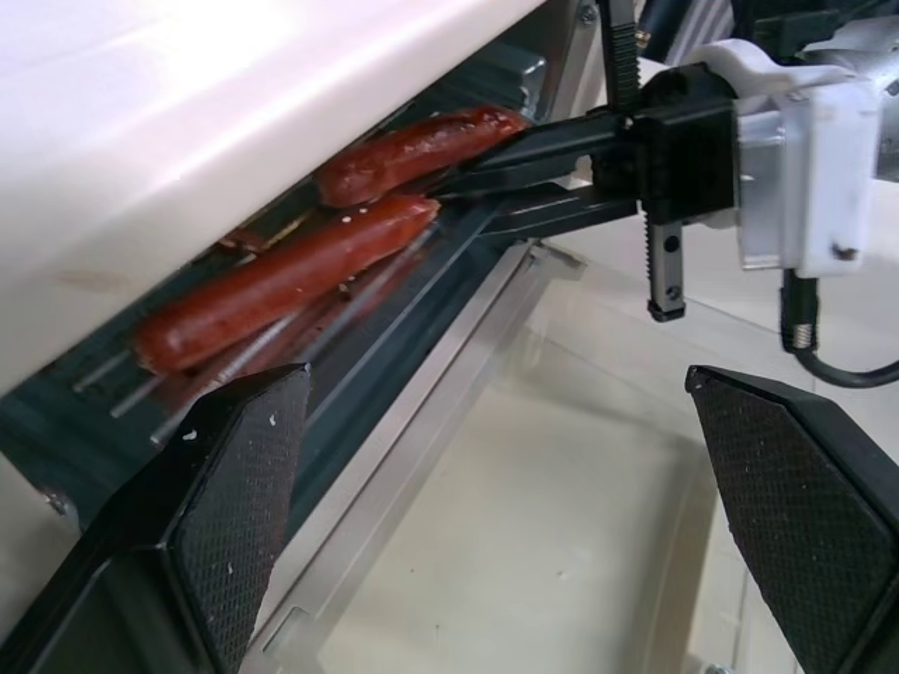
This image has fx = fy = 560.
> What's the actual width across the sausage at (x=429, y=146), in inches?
0.7 in, roughly.
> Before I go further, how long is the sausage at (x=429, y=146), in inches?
About 3.0 in.
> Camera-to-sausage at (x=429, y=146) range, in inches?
7.4 in, roughly.
